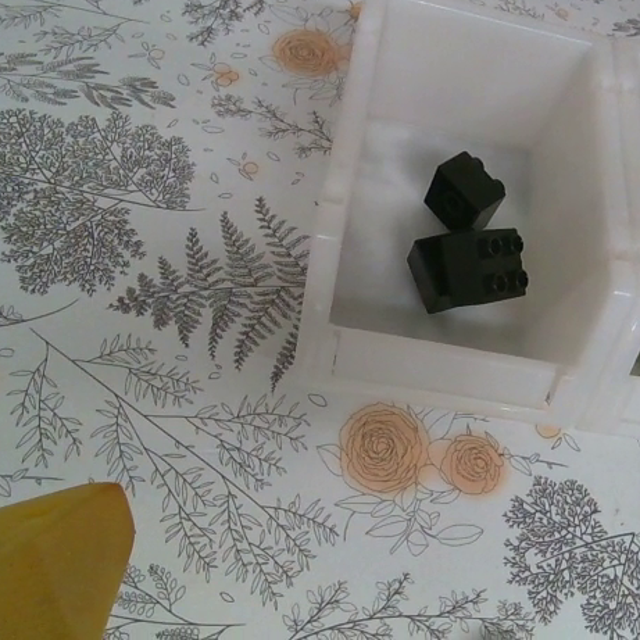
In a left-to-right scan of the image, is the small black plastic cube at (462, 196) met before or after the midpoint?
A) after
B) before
A
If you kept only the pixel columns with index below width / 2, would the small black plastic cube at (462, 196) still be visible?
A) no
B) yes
A
